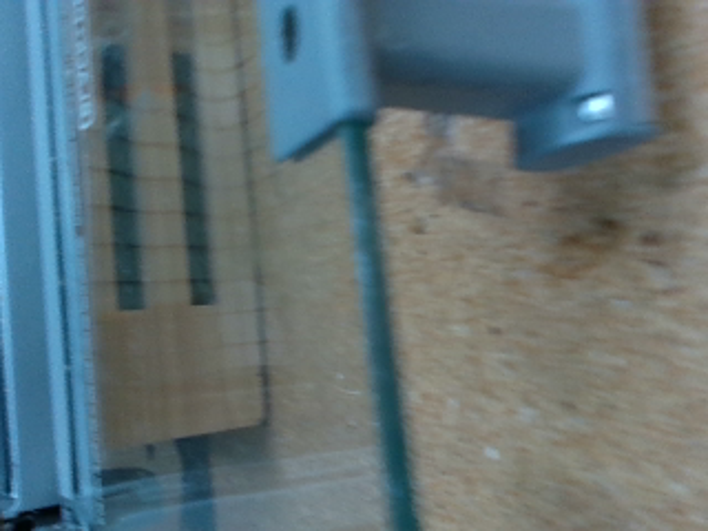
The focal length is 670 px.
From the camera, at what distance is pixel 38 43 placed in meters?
0.215

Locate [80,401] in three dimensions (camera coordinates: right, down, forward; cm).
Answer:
(-8.2, 4.0, 19.6)

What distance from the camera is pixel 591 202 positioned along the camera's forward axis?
12.0 cm

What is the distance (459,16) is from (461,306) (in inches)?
3.18

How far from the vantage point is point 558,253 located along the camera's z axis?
0.127 metres

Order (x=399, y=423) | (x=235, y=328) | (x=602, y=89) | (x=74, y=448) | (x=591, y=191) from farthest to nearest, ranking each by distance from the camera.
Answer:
(x=235, y=328), (x=74, y=448), (x=591, y=191), (x=602, y=89), (x=399, y=423)

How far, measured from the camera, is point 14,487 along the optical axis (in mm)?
206

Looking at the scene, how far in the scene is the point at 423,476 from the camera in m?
0.168

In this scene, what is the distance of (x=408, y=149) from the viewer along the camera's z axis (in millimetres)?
167

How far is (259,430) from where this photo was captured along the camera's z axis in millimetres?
243

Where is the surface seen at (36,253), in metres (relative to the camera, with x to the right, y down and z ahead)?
(-0.103, -0.003, 0.212)

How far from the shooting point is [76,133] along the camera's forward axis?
0.664 ft

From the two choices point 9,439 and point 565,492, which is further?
point 9,439

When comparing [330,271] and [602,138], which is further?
[330,271]

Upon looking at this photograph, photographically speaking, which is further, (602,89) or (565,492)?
(565,492)

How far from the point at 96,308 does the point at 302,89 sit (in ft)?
0.496

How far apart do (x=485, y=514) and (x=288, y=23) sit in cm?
11.2

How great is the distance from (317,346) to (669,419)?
123mm

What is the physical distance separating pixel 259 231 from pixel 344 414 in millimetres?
78

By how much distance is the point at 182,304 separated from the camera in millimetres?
231

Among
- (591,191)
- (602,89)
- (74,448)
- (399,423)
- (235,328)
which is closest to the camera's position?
(399,423)

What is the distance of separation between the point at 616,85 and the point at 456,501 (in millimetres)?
104

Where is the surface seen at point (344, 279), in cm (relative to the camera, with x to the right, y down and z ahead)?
(-0.6, 0.5, 19.7)
